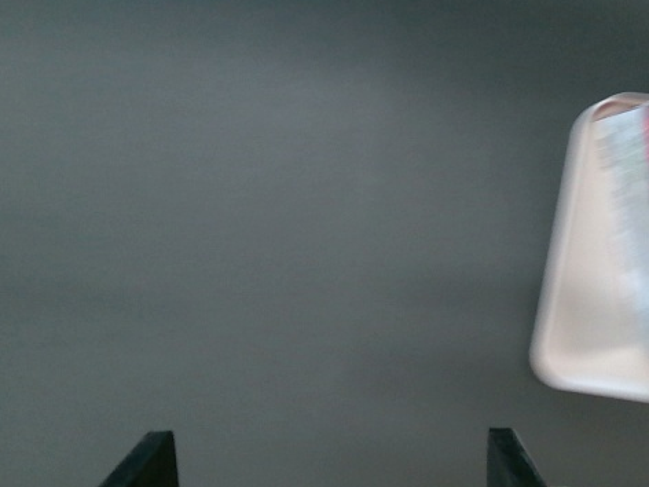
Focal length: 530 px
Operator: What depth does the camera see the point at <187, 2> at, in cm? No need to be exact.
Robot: 49 cm.
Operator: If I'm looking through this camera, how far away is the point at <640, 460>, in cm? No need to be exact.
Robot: 47 cm.
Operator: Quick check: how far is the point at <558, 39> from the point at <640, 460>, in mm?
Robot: 393 mm.
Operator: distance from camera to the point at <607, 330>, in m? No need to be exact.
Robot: 0.47 m.
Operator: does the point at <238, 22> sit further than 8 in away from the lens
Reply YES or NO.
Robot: YES.
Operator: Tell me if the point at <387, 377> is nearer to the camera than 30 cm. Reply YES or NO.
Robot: NO.
